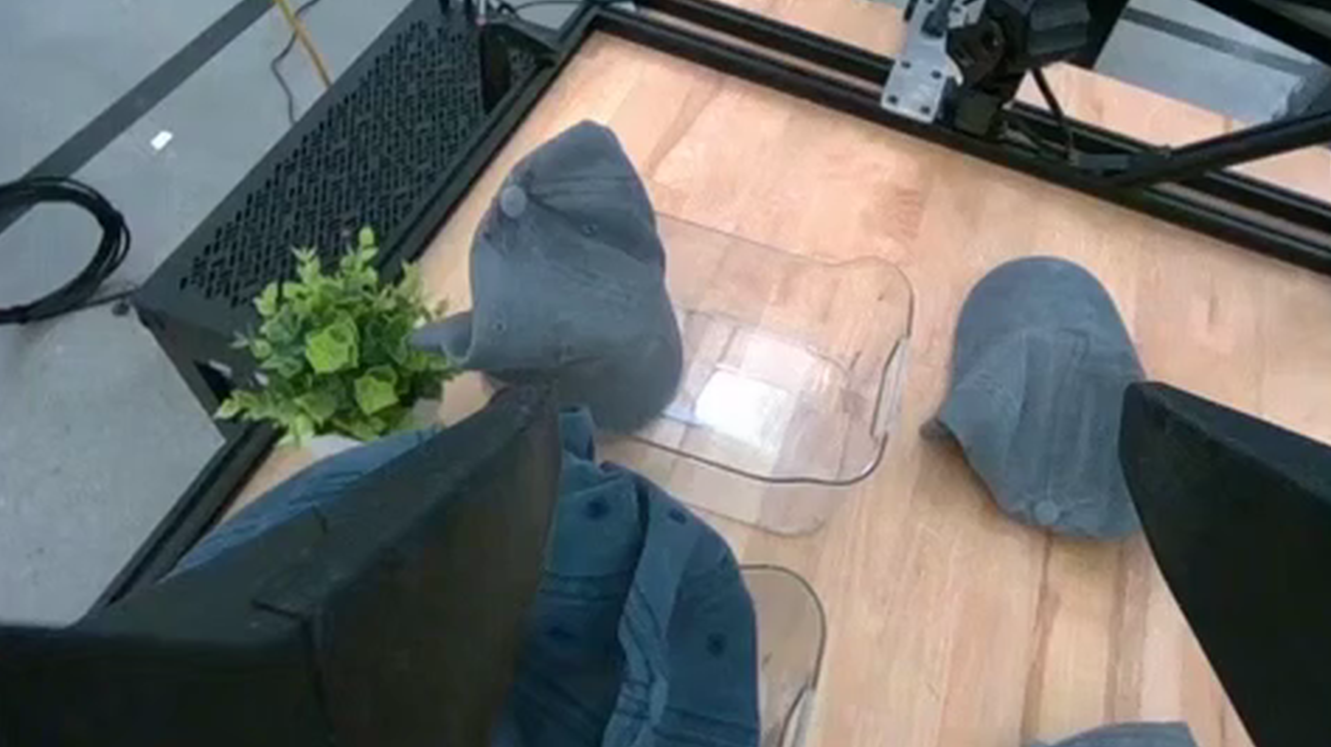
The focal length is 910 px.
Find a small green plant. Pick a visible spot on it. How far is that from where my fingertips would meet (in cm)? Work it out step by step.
Where the fingertips would meet: pixel (830, 412), depth: about 11.0 cm
Small green plant: pixel (346, 335), depth: about 45.6 cm
Forward = object depth - fingertip depth = 45.6 - 11.0 = 34.6 cm
Right of the fingertips: about -21.1 cm
Down from the fingertips: about 2.2 cm
Distance = sqrt(forward^2 + right^2 + down^2) = sqrt(34.6^2 + (-21.1)^2 + 2.2^2) = 40.6 cm
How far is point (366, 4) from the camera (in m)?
2.172
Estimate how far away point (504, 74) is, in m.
0.836
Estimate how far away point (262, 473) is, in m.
0.555
